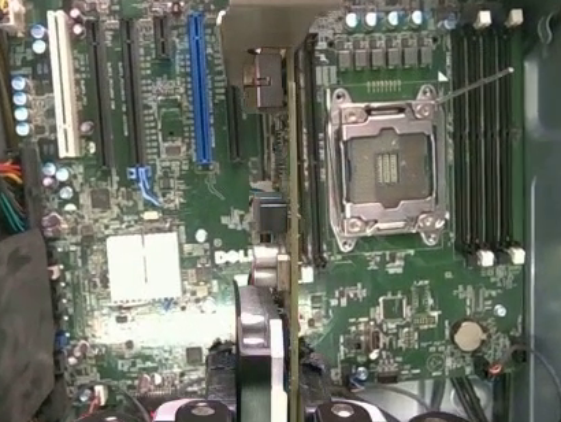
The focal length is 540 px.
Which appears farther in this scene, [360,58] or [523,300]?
[523,300]

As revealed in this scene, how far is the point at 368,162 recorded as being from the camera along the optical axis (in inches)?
13.64

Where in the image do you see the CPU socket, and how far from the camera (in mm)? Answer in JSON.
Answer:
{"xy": [387, 162], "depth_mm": 348}

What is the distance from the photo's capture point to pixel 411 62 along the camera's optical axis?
13.35 inches

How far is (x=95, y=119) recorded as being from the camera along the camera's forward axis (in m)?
0.321

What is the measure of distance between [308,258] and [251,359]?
0.733ft

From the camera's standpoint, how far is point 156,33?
31.6 centimetres

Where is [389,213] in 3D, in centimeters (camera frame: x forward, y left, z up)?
(34.9, -6.8, -0.1)

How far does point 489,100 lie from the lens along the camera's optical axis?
1.148ft

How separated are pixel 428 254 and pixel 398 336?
5.8 centimetres

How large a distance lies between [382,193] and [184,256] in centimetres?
13.2

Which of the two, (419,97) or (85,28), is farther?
(419,97)

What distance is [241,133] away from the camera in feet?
1.098

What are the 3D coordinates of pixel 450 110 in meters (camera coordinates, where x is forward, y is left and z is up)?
(0.351, -0.108, 0.064)

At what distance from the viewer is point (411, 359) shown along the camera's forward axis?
36.8 centimetres

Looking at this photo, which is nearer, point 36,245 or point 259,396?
point 259,396

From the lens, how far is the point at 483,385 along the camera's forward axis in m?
0.392

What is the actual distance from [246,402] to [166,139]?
233 millimetres
